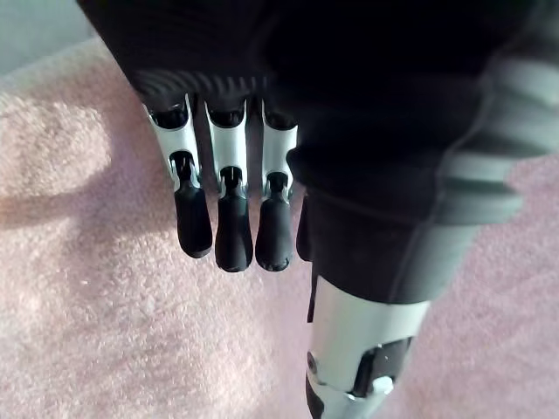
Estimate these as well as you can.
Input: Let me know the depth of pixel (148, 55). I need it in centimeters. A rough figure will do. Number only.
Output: 6
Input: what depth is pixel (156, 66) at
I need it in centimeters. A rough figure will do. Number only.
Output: 7
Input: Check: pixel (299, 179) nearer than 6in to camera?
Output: yes
